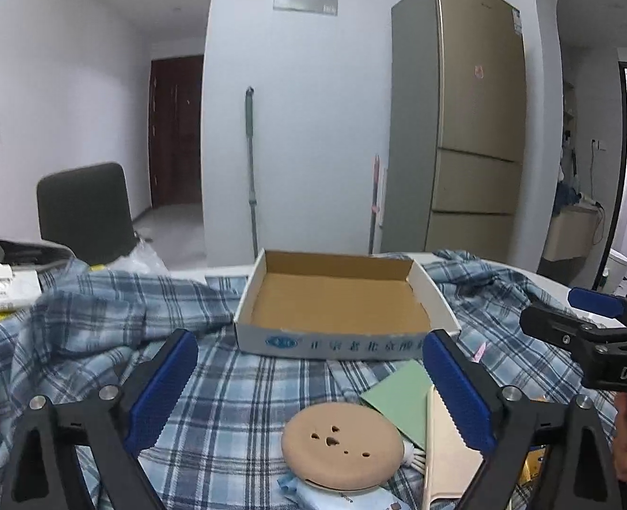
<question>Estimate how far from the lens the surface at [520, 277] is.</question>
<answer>It's about 37.4 cm away.</answer>
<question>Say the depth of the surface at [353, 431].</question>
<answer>Approximately 17.2 cm.</answer>
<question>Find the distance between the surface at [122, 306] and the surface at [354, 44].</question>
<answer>It's about 151.3 cm.</answer>
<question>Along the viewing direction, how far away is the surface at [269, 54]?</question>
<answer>Roughly 114.7 cm.</answer>
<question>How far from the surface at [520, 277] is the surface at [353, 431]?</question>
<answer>I'd say 36.9 cm.</answer>
